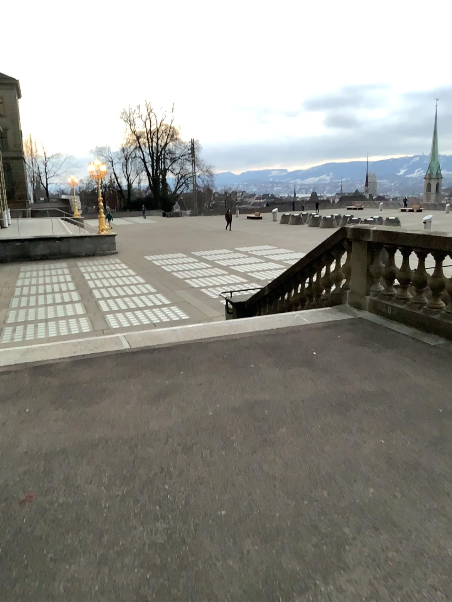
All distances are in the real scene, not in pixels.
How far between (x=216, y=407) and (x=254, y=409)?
29cm

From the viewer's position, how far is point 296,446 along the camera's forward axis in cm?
313

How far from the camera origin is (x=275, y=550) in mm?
2219

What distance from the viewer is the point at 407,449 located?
3057 mm

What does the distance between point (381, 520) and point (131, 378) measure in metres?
2.57

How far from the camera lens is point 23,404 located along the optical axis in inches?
154

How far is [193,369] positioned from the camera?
182 inches

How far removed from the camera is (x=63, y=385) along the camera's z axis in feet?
14.0

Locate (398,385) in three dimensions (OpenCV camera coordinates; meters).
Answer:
(1.40, 0.74, 4.05)

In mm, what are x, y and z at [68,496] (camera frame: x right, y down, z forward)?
(-843, 1087, 2689)

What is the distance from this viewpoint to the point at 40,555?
224cm

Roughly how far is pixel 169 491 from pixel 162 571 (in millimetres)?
595

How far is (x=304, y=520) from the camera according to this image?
2.42m

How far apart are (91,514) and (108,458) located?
0.56 meters

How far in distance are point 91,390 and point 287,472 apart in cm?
197

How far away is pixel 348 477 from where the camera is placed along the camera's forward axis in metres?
2.78

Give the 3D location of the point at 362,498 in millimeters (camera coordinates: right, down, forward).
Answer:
(710, 1055, 2580)
